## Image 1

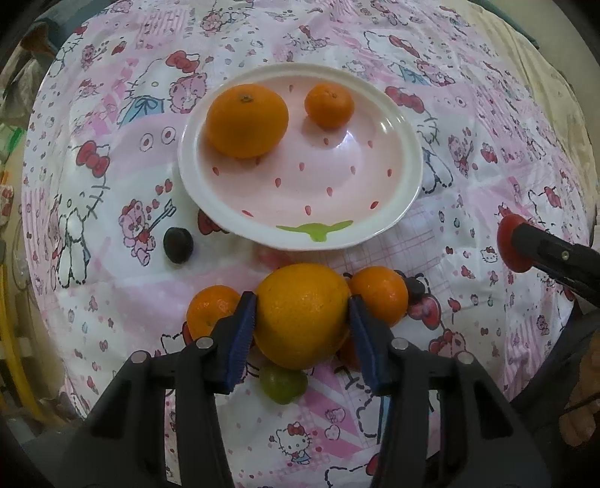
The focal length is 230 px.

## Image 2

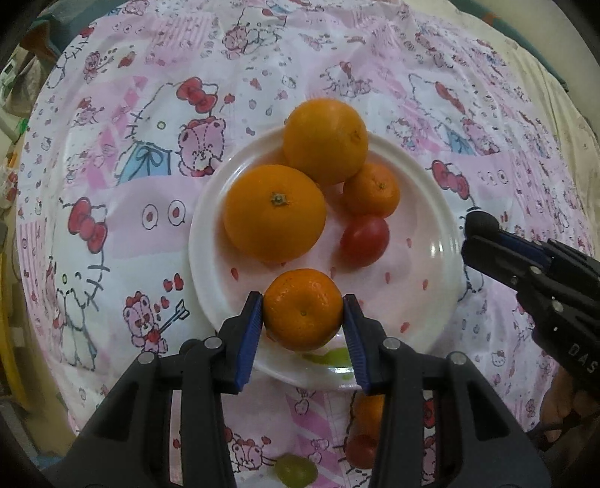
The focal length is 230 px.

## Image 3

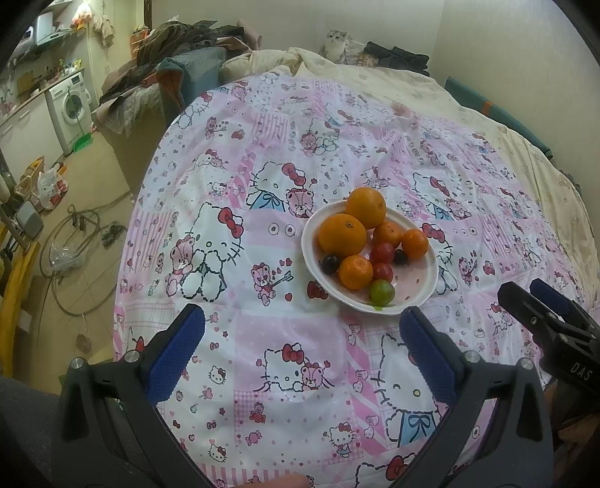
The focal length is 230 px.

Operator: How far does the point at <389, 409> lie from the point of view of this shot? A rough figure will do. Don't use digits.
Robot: Seven inches
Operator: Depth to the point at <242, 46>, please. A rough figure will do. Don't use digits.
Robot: Twenty-five inches
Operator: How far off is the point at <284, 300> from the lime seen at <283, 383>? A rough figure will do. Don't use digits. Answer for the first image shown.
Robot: Two inches
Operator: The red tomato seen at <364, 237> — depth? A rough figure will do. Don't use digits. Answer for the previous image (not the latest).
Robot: Six inches
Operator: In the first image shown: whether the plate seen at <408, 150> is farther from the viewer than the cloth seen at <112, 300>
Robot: Yes
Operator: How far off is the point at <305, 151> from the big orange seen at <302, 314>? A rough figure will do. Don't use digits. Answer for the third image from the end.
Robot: Five inches
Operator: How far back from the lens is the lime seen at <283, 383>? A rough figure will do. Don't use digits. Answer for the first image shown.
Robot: Five inches
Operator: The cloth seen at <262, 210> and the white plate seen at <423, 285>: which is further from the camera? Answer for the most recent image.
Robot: The cloth
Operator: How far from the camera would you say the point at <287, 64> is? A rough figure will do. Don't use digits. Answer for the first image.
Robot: Seven inches
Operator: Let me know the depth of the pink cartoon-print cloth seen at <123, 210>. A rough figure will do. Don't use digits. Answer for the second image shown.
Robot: Five inches
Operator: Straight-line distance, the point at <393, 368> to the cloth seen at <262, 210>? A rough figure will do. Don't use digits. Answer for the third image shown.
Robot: Eleven inches
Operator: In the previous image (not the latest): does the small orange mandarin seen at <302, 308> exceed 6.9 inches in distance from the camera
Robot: No
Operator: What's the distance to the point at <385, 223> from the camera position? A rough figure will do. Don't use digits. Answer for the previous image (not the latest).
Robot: Six inches
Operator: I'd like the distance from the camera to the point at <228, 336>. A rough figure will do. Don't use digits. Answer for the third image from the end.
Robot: Three inches
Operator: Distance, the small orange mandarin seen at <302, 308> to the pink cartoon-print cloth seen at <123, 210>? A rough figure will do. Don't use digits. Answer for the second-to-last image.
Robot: Six inches
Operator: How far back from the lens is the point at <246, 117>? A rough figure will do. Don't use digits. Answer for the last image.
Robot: Eighteen inches
